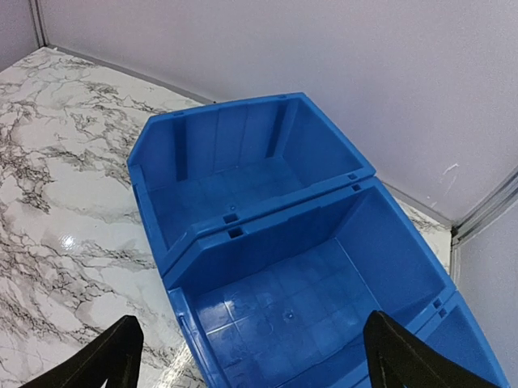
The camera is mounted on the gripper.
How far is the blue bin near <213, 167> from me, looking through this camera?
[A] 37.6 cm [B] 18.6 cm

A

The blue bin near <213, 167>, left or right of the fingertips, and how much?
[A] right by 5.2 cm [B] left by 5.2 cm

B

